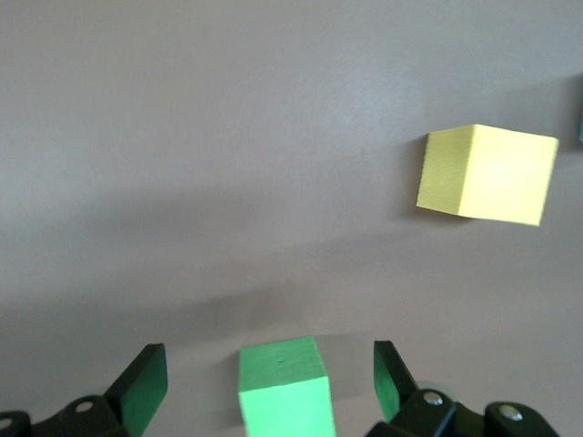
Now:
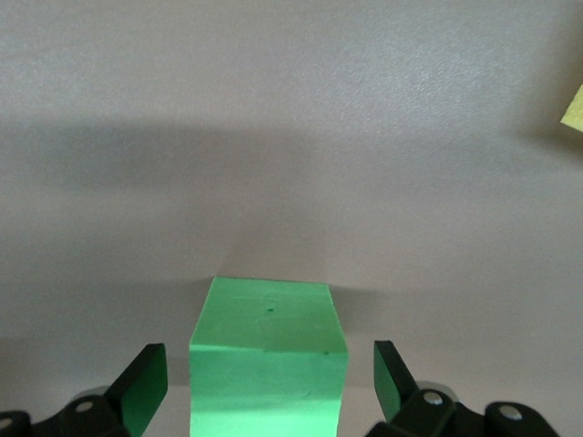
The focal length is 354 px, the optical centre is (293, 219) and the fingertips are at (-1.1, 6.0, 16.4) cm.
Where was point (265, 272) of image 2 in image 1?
[271, 338]
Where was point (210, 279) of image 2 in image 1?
[238, 351]
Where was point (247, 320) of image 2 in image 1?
[267, 371]
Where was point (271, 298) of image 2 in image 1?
[279, 353]
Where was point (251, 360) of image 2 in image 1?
[275, 394]
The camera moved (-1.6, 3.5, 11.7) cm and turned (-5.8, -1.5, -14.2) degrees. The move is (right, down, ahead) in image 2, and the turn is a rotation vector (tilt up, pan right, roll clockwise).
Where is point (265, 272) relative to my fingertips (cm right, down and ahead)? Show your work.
Match in image 1: (271, 338)
Lens distortion: small
Corrected for the turn = (271, 338) rotated by (5.8, 1.5, 14.2) degrees = (257, 292)
Shift in y = 292 - 272 = 20 px
Pixels from centre = 292 - 219 = 73 px
Depth = (focal length · move down - pixels from centre · move ahead) / shift = (354 · 3.5 - 73 · 11.7) / 20 = (1239 - 854.1) / 20 = 384.9 / 20 = 19.2 cm
Right of the camera = (x - centre x) · depth / focal length = (265 - 293) · 19.2 / 354 = -1.5 cm
Down from the camera = (y - centre y) · depth / focal length = (272 - 219) · 19.2 / 354 = 2.9 cm
Offset = (right, down, depth) - fingertips = (-1.5, 2.9, 19.2) - (-1.1, 6.0, 16.4) = (-0.4, -3.1, 2.8) cm
Between the fingers? no
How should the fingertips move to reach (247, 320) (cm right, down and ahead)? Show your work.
Match in image 1: (267, 371)
Lens distortion: small
Corrected for the turn = (267, 371) rotated by (5.8, 1.5, 14.2) degrees = (246, 321)
Shift in x = 246 - 247 = -1 px, too small to triangulate
Depth ≈ 14.9 cm
Right of the camera = (x - centre x) · depth / focal length = (247 - 293) · 14.9 / 354 = -1.9 cm
Down from the camera = (y - centre y) · depth / focal length = (320 - 219) · 14.9 / 354 = 4.3 cm
Offset = (right, down, depth) - fingertips = (-1.9, 4.3, 14.9) - (-1.1, 6.0, 16.4) = (-0.8, -1.7, -1.5) cm
Between the fingers? no
